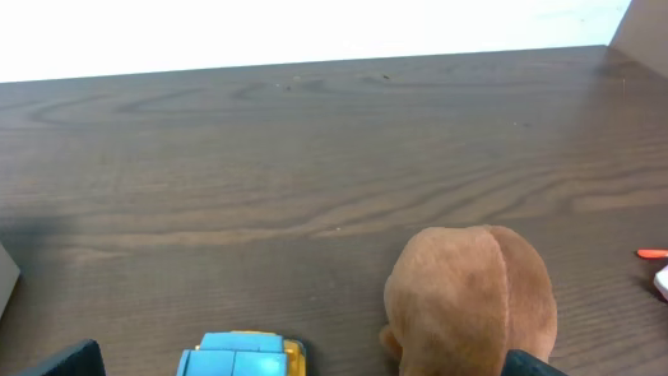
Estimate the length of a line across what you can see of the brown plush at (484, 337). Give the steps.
Physical size ≈ 9.4 cm
Endpoints: (380, 337), (555, 337)
Size in pixels = 555 - 380 = 175 px
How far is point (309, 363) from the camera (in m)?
0.249
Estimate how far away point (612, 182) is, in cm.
37.4
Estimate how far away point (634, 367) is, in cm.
24.4
